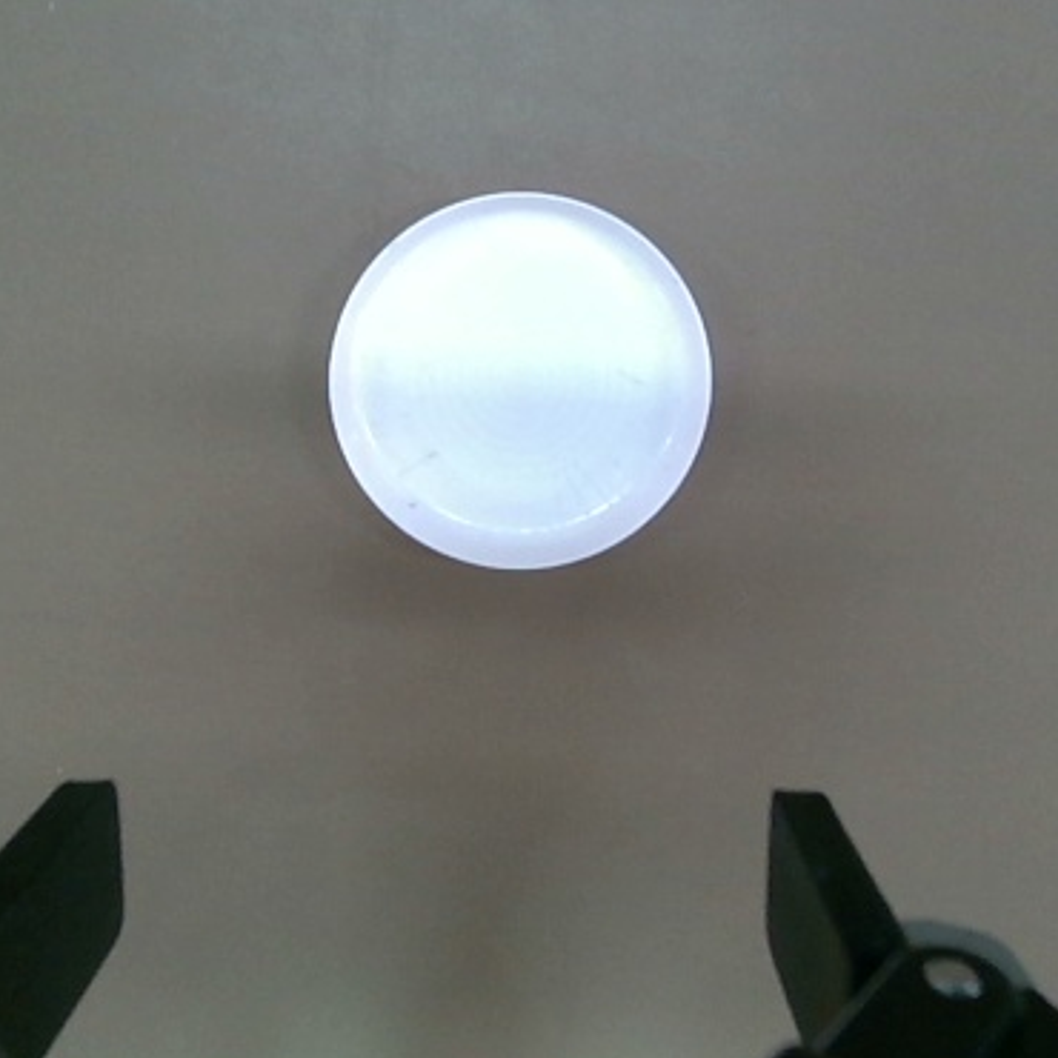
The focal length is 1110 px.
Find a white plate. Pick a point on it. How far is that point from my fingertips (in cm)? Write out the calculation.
Where the fingertips would meet: pixel (454, 816), depth ≈ 16.4 cm
White plate: pixel (516, 358), depth ≈ 54.3 cm
Ahead = object depth − fingertip depth = 54.3 − 16.4 = 37.9 cm
Right of the fingertips ≈ 0.5 cm
Down from the fingertips ≈ -8.6 cm
Straight-line distance = √(ahead² + right² + down²) = √(37.9² + 0.5² + (-8.6)²) = 38.9 cm
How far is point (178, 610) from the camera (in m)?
0.568
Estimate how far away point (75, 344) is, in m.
0.543
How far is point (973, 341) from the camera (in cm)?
55.1
